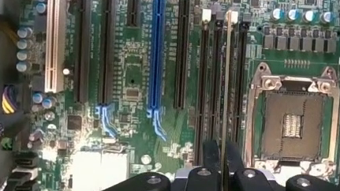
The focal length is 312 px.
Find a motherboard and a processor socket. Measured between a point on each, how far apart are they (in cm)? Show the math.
Motherboard: pixel (131, 76), depth: about 25.6 cm
Processor socket: pixel (293, 120), depth: about 25.8 cm
Offset in the image plane: about 13.8 cm
Depth offset = 25.8 - 25.6 = 0.2 cm
Total distance = sqrt(offset in the image plane^2 + depth offset^2) = sqrt(13.8^2 + 0.2^2) = 13.8 cm
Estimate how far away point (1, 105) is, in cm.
24.3
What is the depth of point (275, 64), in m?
0.256
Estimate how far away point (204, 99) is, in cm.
25.5
